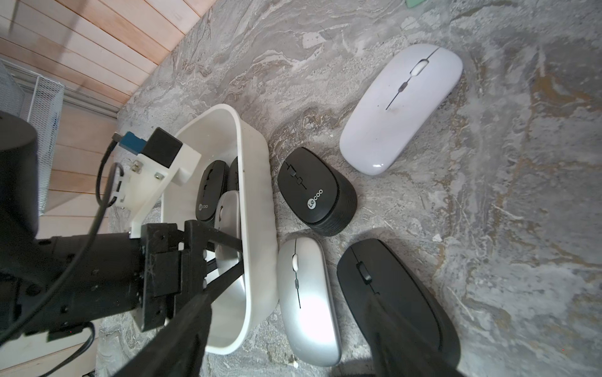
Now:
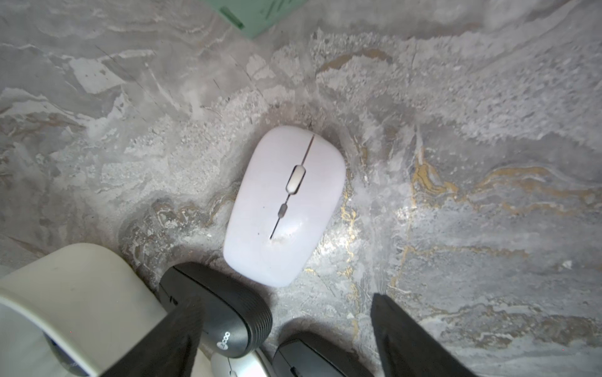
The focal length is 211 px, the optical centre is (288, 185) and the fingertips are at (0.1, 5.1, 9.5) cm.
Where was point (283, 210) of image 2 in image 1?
[403, 86]
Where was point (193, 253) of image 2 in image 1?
[314, 149]
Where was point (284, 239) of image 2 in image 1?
[398, 109]
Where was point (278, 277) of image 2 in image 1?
[379, 156]
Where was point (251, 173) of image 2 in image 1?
[386, 68]
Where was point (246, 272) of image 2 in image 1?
[350, 157]
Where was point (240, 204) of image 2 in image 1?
[371, 88]
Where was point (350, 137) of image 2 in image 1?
[471, 59]
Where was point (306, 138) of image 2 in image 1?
[434, 47]
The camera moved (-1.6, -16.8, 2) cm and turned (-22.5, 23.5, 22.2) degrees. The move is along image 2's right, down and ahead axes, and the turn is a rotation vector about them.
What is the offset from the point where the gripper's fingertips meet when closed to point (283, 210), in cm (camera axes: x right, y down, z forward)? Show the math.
In image 1: (403, 86)
Lens distortion: small
Without the rotation = (403, 86) rotated by (22.5, -23.5, -22.2) degrees = (256, -57)
Disparity in y = -57 - 210 = -267 px
Pixels from centre = -57 - 185 = -242 px
Depth = (focal length * move down - pixels from centre * move ahead) / disparity = (211 * (-16.8) - (-242) * 2) / (-267) = (-3544.8 - (-484)) / (-267) = -3060.8 / (-267) = 11.5 cm
Right of the camera ~ -0.3 cm
Down from the camera ~ 1.2 cm
From the fingertips = (right, down, depth) - fingertips = (-0.3, 1.2, 11.5) - (0.1, 5.1, 9.5) = (-0.4, -3.9, 2.0) cm
Would closing now pinch that exact spot? no
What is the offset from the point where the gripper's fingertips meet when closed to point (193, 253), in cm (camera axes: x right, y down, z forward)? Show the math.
In image 1: (314, 149)
Lens distortion: small
Without the rotation = (314, 149) rotated by (22.5, -23.5, -22.2) degrees = (185, 58)
Disparity in y = 58 - 253 = -195 px
Pixels from centre = 58 - 185 = -127 px
Depth = (focal length * move down - pixels from centre * move ahead) / disparity = (211 * (-16.8) - (-127) * 2) / (-195) = (-3544.8 - (-254)) / (-195) = -3290.8 / (-195) = 16.9 cm
Right of the camera ~ -7.6 cm
Down from the camera ~ 5.0 cm
From the fingertips = (right, down, depth) - fingertips = (-7.6, 5.0, 16.9) - (0.1, 5.1, 9.5) = (-7.7, -0.1, 7.4) cm
Would closing now pinch that exact spot? no
